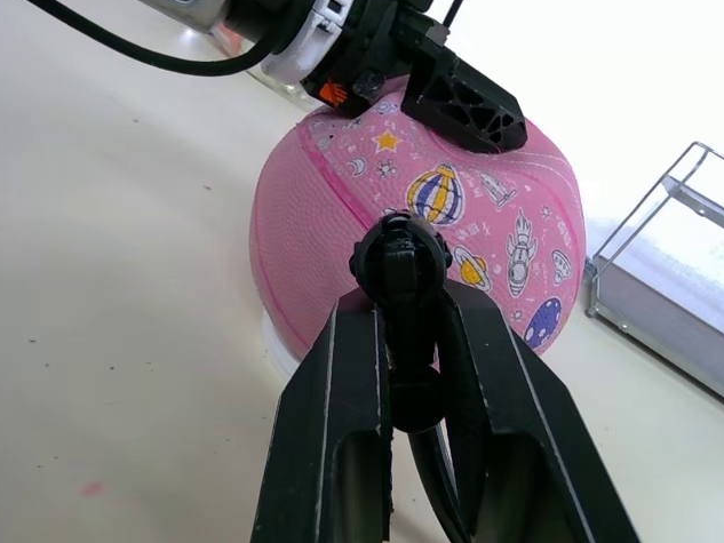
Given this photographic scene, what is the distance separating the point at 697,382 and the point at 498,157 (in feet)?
1.615

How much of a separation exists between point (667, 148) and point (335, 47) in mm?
657

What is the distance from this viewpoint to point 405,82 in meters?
0.196

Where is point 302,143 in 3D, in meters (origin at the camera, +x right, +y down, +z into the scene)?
(-0.026, -0.056, 0.190)

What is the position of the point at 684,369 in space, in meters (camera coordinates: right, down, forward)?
(0.355, 0.108, 0.480)

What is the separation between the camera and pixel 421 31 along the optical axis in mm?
181

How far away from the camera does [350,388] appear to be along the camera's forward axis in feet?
0.212

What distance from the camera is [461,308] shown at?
81mm

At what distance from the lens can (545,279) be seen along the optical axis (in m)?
0.175

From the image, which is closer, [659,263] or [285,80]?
[285,80]

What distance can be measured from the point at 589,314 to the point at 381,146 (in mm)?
441

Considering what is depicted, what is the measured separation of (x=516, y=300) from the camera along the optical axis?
169 mm

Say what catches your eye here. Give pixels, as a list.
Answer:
- small black needle fitting (402, 265)

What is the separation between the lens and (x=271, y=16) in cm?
17.0

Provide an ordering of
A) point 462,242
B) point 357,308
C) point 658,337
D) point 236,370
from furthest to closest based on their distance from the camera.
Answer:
point 658,337, point 236,370, point 462,242, point 357,308

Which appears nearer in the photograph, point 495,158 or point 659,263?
point 495,158

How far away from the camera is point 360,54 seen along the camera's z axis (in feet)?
0.596

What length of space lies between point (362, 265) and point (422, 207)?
79mm
